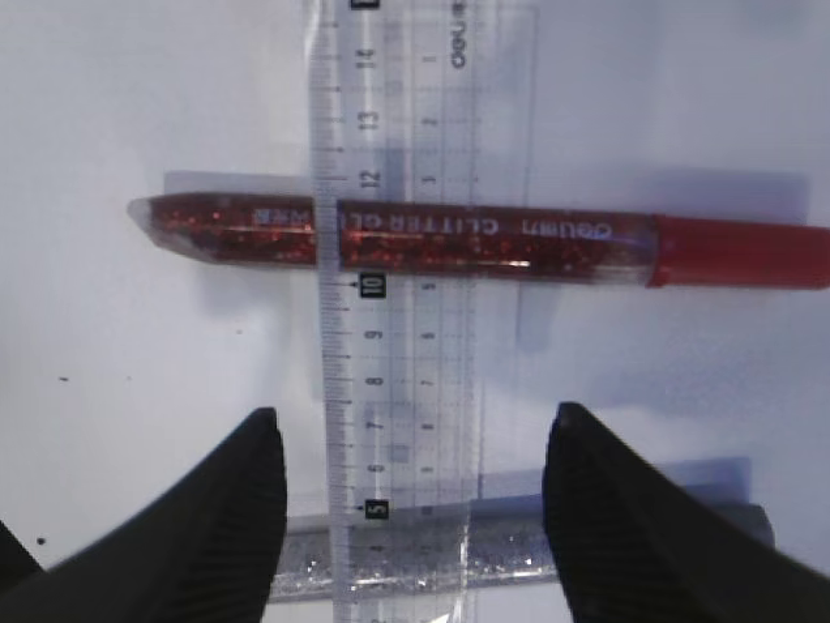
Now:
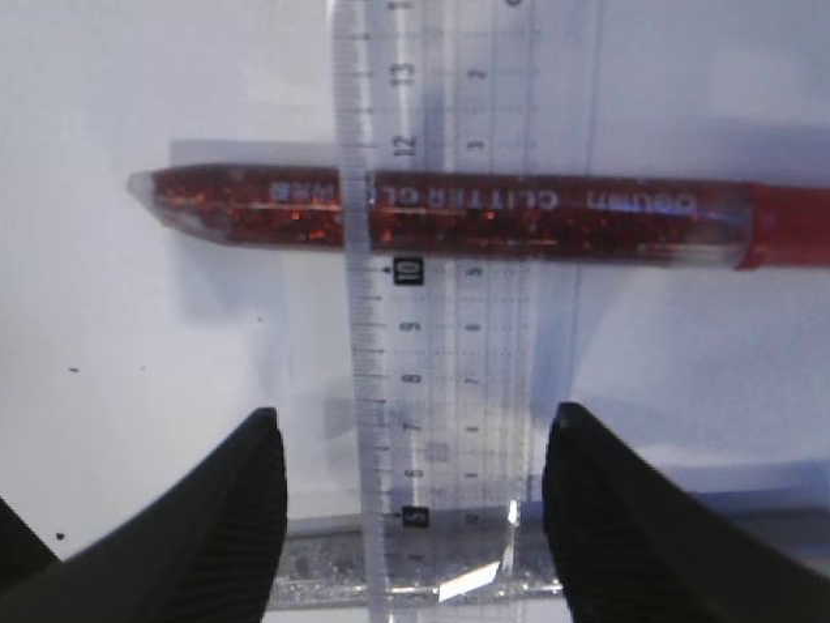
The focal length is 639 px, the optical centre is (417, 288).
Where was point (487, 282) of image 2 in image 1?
[440, 296]
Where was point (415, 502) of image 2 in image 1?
[377, 495]
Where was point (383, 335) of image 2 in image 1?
[349, 342]
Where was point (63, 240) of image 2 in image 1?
[63, 259]
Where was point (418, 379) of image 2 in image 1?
[380, 382]
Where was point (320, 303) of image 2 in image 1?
[294, 316]
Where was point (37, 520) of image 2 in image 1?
[20, 524]
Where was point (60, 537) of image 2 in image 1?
[41, 542]
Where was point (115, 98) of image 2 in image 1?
[118, 135]
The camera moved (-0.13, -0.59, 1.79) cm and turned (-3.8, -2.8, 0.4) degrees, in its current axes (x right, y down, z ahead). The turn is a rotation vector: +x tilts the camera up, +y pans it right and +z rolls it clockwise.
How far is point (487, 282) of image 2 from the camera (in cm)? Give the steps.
Same point in image 1: (440, 296)
Lens distortion: small
Without the rotation = (440, 296) rotated by (3.8, 2.8, -0.4) degrees = (471, 253)
Disparity in y = 253 − 282 = -29 px
Pixels from centre = 253 − 288 = -35 px
Depth = (focal length × move down − pixels from centre × move ahead) ÷ disparity = (639 × (-0.59) − (-35) × 1.79) ÷ (-29) = (-377.01 − (-62.65)) ÷ (-29) = -314.36 ÷ (-29) = 10.8 cm
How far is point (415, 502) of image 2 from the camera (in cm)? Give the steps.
Same point in image 1: (377, 495)
Lens distortion: small
Without the rotation = (377, 495) rotated by (3.8, 2.8, -0.4) degrees = (410, 449)
Disparity in y = 449 − 502 = -53 px
Pixels from centre = 449 − 288 = 161 px
Depth = (focal length × move down − pixels from centre × move ahead) ÷ disparity = (639 × (-0.59) − 161 × 1.79) ÷ (-53) = (-377.01 − 288.19) ÷ (-53) = -665.2 ÷ (-53) = 12.6 cm
